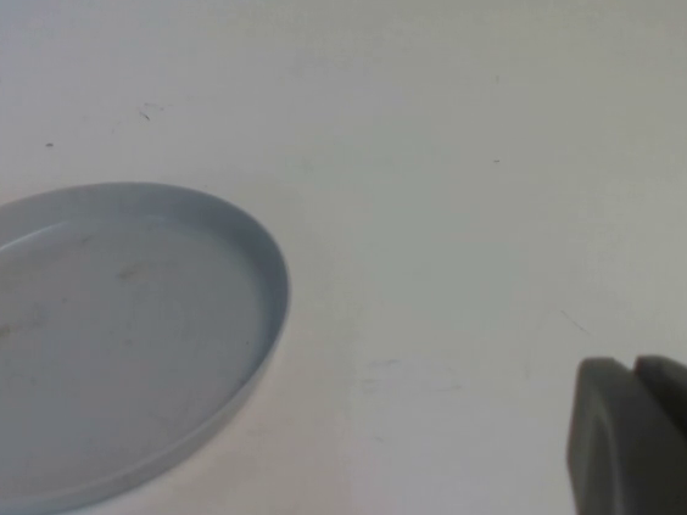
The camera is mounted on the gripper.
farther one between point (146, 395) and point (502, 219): point (502, 219)
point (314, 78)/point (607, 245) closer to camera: point (607, 245)
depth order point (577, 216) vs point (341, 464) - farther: point (577, 216)
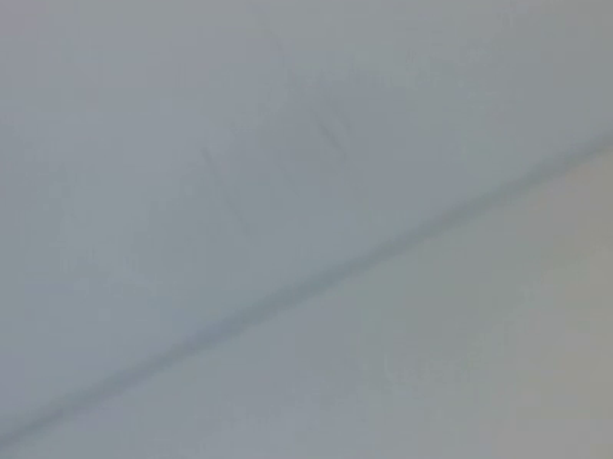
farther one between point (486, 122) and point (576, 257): point (486, 122)
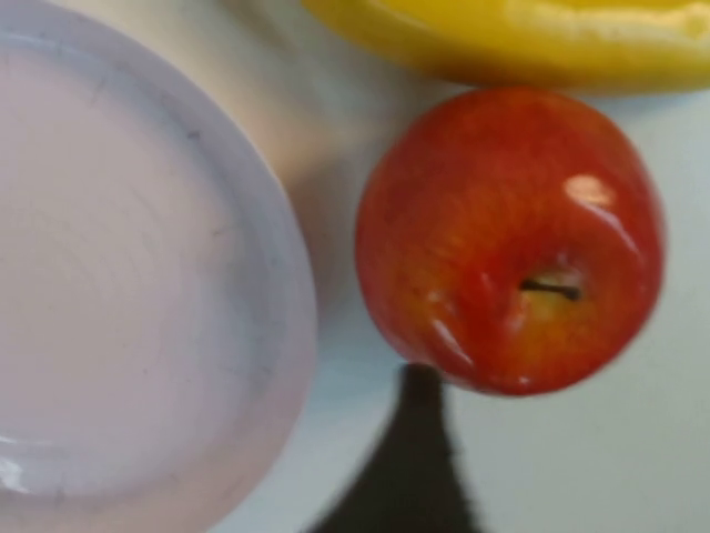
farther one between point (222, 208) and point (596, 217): point (222, 208)
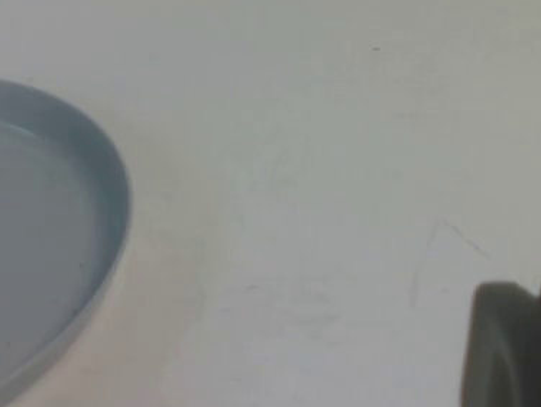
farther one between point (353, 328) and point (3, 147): point (3, 147)
